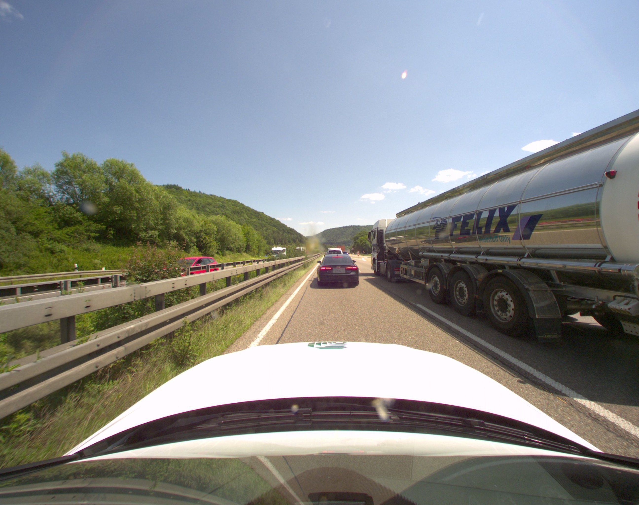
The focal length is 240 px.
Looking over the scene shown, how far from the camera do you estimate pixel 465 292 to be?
218 inches

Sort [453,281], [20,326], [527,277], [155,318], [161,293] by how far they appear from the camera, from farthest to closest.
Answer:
[453,281]
[527,277]
[161,293]
[155,318]
[20,326]

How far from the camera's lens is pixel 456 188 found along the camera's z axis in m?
7.11

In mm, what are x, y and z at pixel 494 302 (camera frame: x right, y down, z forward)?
(3235, 968, 4538)

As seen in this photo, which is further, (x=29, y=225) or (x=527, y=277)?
(x=29, y=225)

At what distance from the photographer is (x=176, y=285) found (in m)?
3.86

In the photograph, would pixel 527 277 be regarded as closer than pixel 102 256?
Yes

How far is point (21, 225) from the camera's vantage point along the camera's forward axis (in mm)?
8665

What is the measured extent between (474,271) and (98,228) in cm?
3595

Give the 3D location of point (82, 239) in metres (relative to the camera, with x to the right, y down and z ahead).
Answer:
(-24.52, -1.15, 24.25)

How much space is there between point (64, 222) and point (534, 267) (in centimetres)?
3675

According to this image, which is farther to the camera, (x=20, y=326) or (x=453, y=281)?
(x=453, y=281)

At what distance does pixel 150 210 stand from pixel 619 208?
4195 cm

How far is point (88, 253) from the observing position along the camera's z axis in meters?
24.5

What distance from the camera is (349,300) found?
740 centimetres

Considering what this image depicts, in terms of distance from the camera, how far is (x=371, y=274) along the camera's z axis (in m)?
15.8

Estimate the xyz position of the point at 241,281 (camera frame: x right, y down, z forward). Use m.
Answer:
(-2.57, 0.95, 7.49)

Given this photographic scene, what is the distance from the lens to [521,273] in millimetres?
3947

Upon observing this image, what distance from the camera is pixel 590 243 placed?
3.08 metres

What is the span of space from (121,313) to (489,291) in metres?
6.15

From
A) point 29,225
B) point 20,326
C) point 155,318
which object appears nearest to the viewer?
point 20,326

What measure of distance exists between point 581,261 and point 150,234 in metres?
41.2

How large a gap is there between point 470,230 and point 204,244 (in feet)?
178
